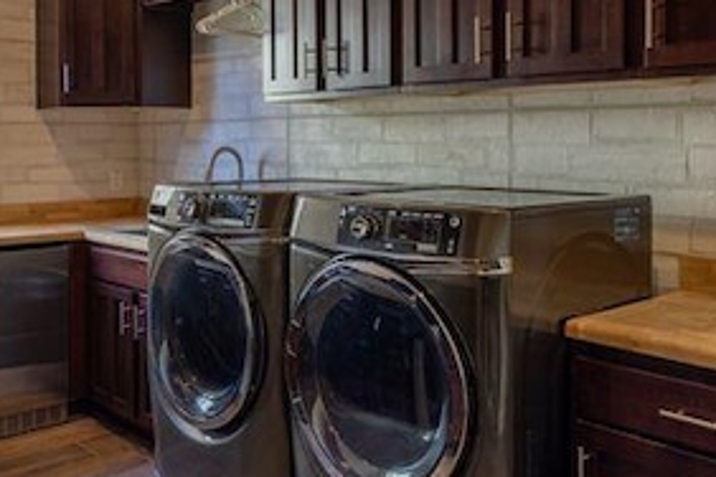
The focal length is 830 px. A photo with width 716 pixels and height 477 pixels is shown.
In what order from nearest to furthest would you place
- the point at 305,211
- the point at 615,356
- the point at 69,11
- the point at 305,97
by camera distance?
the point at 615,356 < the point at 305,211 < the point at 305,97 < the point at 69,11

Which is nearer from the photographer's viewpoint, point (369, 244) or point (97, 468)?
point (369, 244)

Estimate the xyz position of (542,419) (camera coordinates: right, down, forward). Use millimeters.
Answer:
(400, 396, 1931)

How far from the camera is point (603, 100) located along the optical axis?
2.53 meters

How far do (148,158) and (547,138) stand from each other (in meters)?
2.42

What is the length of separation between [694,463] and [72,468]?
7.79 ft

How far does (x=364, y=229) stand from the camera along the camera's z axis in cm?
205

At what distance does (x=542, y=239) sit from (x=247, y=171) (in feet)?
7.05

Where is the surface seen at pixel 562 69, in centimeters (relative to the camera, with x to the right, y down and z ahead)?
(53, -45, 220)

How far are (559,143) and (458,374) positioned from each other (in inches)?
41.7

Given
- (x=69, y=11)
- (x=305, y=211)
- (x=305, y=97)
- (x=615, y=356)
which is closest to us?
(x=615, y=356)

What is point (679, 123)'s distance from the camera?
238cm

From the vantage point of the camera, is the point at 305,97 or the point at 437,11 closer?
the point at 437,11

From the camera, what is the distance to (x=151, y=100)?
12.8 feet

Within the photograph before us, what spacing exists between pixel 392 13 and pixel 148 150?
218cm

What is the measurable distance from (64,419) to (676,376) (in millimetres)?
2800

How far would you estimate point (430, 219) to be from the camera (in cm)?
192

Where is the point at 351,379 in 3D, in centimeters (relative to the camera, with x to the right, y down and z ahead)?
(-2, 35, 215)

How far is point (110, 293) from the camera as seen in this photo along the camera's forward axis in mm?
3501

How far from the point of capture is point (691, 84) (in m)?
2.32

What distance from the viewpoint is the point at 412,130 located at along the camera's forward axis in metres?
3.08

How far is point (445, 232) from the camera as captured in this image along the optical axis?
1.88 m
